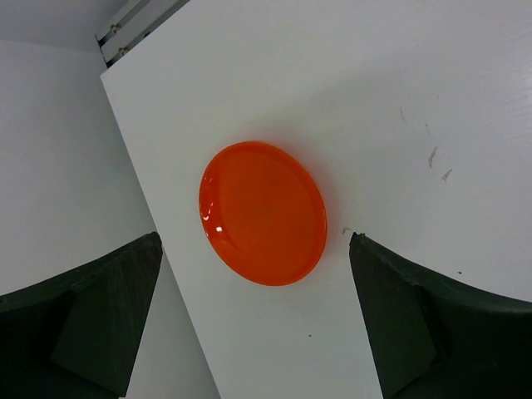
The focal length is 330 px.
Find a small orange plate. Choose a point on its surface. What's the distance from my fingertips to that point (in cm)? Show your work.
Where the fingertips would meet: at (254, 240), depth ≈ 14.9 cm
Small orange plate: at (261, 203), depth ≈ 33.2 cm
Ahead = object depth - fingertip depth = 33.2 - 14.9 = 18.3 cm
Right of the fingertips ≈ -0.1 cm
Down from the fingertips ≈ -1.5 cm
Total distance = √(ahead² + right² + down²) = √(18.3² + (-0.1)² + (-1.5)²) = 18.4 cm
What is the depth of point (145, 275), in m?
0.129
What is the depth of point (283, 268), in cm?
33.4
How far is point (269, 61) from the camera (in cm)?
29.7
